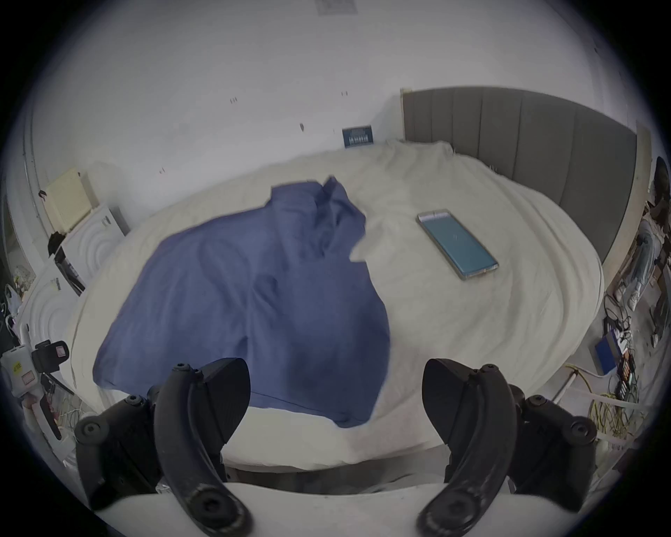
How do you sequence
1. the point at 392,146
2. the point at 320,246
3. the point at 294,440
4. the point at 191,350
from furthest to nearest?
1. the point at 392,146
2. the point at 320,246
3. the point at 191,350
4. the point at 294,440

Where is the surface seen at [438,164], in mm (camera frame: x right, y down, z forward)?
(317, -321, 505)

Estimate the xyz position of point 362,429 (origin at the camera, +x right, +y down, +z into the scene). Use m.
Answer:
(0.026, 0.153, 0.148)

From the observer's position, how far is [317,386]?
174mm

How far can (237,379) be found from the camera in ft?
0.273

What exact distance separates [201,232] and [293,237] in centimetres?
32.0

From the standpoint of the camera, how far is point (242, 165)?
3.307ft

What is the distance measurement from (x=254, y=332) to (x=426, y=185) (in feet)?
1.567

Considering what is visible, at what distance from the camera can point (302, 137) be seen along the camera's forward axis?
38.27 inches

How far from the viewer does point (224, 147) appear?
36.01 inches

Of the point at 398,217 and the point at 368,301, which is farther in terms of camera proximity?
the point at 398,217

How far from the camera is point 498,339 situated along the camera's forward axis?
172 mm

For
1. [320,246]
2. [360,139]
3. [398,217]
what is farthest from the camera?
[360,139]

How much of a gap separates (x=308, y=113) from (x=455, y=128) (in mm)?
778

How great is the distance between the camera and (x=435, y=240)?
30.1 cm

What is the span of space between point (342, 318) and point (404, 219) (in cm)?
23.1

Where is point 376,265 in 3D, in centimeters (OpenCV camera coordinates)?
(6.0, -0.5, 28.8)

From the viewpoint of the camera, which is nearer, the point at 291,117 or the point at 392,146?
the point at 392,146

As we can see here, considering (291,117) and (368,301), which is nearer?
(368,301)

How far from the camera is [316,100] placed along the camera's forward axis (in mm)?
838

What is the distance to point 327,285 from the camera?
0.851 ft

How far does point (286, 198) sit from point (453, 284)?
0.357m

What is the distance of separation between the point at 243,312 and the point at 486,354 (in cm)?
31.1
